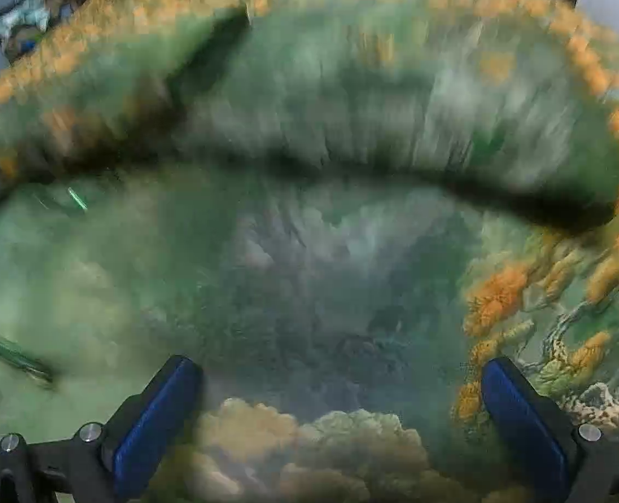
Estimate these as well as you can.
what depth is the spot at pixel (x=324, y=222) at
roughly 12.4 centimetres

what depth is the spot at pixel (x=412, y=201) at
roughly 12.3 centimetres

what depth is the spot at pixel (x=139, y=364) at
roughly 10.4 centimetres

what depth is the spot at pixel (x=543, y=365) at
roughly 8.8 centimetres

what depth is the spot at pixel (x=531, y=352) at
roughly 9.2 centimetres

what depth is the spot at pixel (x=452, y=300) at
roughly 10.5 centimetres

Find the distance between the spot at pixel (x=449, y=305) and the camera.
roughly 10.4 centimetres

